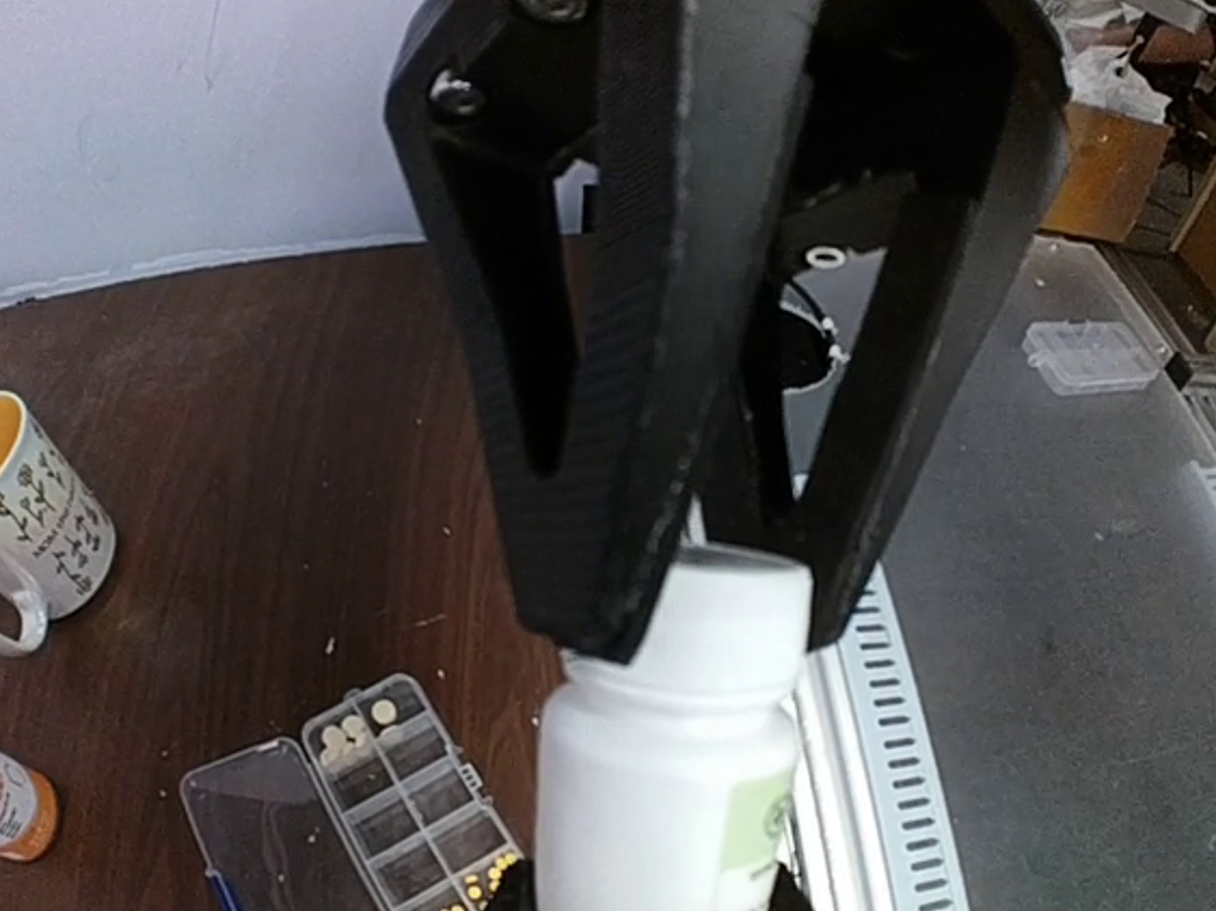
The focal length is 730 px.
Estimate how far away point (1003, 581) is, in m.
0.411
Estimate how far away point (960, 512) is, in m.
0.440
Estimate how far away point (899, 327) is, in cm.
7.7
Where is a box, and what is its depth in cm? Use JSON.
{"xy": [1117, 152], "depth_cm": 57.1}
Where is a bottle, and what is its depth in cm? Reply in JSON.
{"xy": [666, 752], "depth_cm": 6.6}
